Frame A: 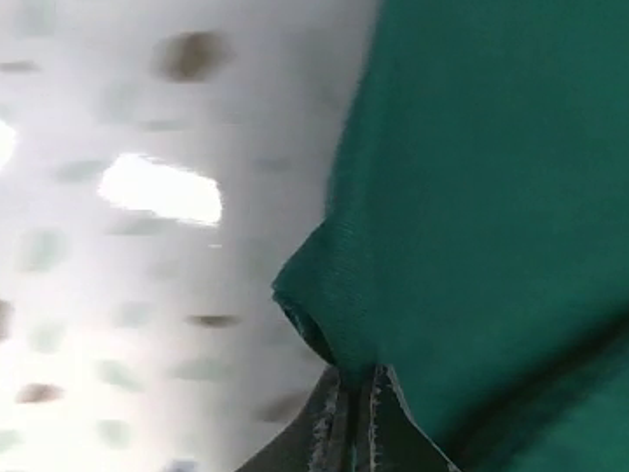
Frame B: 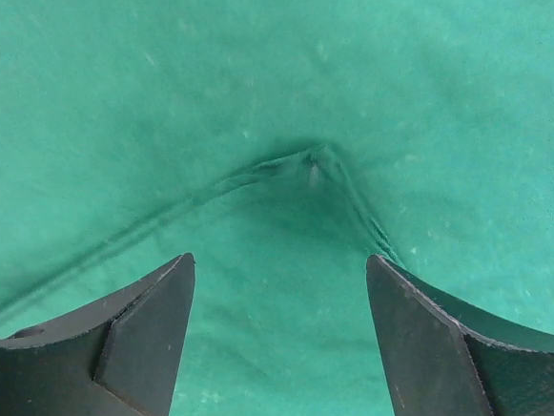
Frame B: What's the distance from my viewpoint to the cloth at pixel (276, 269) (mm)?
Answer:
203
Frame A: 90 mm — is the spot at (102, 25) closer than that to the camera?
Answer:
No.
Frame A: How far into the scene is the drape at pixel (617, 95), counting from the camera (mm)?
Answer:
260
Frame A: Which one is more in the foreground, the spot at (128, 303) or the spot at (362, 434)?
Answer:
spot at (362, 434)
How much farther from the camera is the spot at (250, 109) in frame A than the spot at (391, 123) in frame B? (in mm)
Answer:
53
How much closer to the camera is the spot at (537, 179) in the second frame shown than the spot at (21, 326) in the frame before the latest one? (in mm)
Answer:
54
